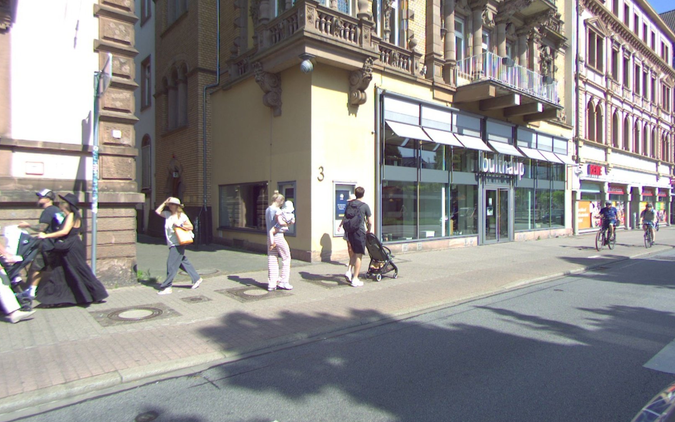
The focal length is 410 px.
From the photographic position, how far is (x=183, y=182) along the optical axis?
15845mm

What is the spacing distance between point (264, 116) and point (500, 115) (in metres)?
9.98

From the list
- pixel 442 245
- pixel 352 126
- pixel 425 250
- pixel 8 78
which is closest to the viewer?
pixel 8 78

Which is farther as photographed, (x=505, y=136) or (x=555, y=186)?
(x=555, y=186)

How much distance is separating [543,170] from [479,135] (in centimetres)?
856

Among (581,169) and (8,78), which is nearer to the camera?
(8,78)

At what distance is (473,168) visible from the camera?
1584cm

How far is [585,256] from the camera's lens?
43.0ft

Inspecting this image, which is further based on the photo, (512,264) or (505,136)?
(505,136)

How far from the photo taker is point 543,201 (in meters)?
22.6

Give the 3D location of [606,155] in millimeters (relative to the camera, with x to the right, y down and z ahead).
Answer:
(16058, -3217, 25353)

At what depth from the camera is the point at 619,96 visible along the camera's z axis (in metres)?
26.7

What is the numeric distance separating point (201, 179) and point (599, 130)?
76.1 feet

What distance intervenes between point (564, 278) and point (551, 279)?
342mm

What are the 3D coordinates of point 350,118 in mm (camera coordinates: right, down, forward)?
(337, -2451, 11409)

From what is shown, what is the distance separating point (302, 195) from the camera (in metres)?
10.9

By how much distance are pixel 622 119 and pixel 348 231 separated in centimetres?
2699

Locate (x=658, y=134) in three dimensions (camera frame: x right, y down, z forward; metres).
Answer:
(25.02, -5.80, 33.22)

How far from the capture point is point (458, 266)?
33.5ft

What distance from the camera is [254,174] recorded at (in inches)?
501

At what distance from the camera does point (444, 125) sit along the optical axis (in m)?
14.0

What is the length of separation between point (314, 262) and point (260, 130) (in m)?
4.42

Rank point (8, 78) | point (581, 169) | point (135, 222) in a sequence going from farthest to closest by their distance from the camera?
point (581, 169) > point (135, 222) > point (8, 78)
